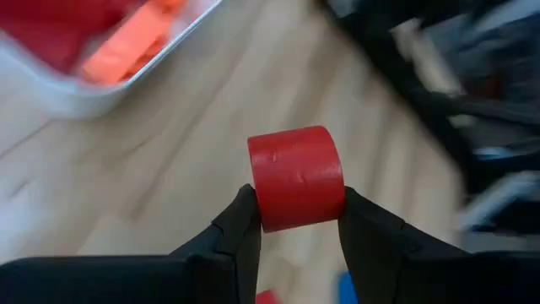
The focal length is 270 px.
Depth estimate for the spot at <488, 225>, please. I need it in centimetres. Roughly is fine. 48
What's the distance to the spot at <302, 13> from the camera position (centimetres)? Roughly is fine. 33
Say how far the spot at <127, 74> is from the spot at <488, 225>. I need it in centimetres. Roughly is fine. 60
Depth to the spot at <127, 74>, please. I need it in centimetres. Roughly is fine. 17
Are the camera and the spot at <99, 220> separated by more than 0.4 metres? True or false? False
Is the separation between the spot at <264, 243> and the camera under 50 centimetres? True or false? True
